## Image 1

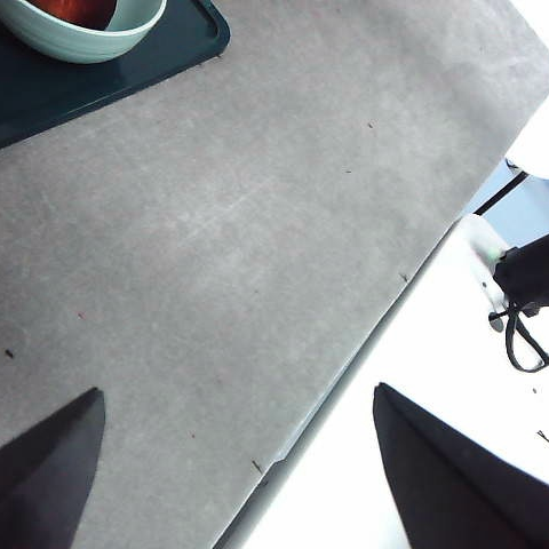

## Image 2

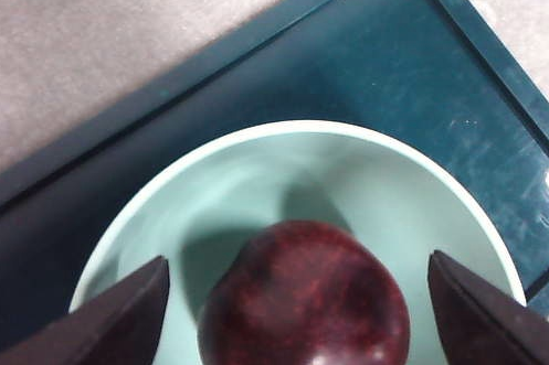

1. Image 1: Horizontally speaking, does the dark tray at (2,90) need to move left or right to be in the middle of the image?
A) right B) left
A
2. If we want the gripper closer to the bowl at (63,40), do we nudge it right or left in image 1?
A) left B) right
A
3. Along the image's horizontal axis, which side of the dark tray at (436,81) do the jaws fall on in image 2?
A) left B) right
A
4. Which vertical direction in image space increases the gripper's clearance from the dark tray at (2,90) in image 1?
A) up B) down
B
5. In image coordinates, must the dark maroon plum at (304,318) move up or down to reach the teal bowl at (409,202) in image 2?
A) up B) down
A
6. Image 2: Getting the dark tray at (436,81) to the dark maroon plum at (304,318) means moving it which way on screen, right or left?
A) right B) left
B
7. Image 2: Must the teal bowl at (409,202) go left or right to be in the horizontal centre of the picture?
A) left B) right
A
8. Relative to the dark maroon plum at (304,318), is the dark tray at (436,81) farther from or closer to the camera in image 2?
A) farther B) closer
A
